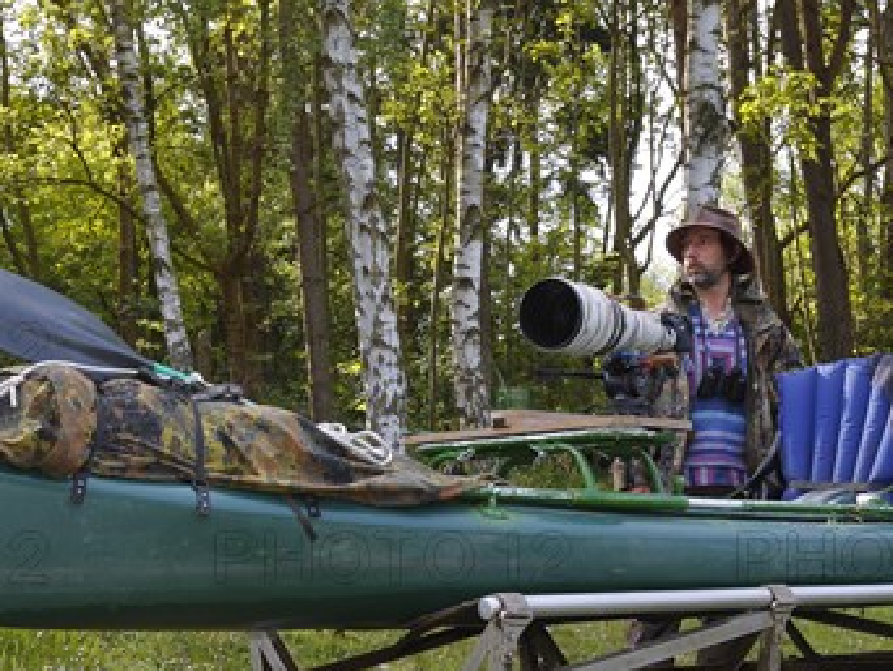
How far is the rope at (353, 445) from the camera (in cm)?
657.8
